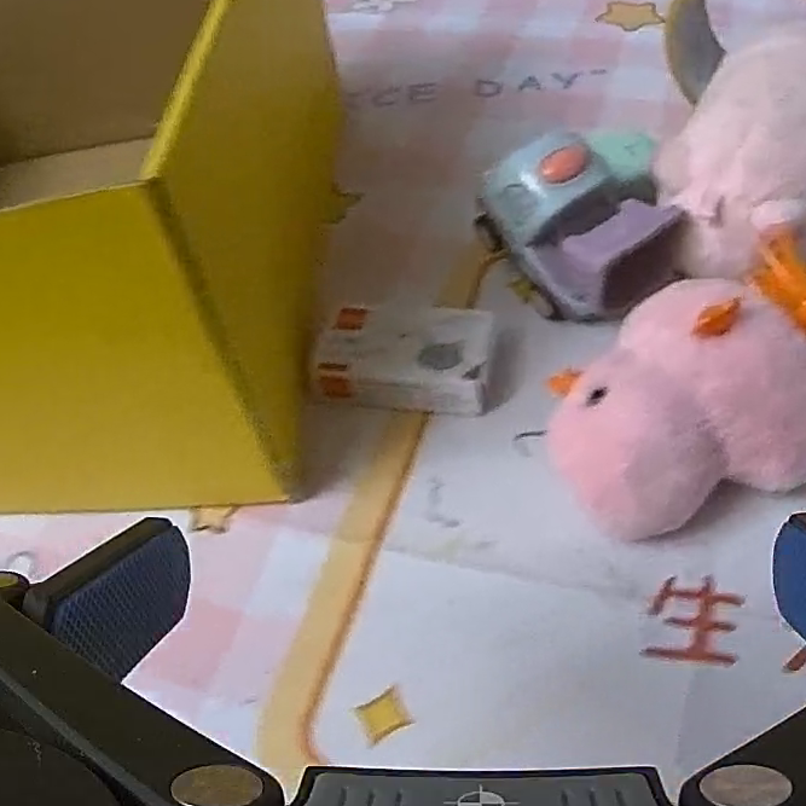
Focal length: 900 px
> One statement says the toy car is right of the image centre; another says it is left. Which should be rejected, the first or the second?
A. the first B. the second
B. the second
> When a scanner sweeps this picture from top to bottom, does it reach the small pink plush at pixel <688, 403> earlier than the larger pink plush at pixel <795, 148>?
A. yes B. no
B. no
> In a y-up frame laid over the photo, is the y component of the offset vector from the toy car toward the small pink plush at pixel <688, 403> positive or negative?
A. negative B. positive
A. negative
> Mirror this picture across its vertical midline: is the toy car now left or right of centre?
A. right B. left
B. left
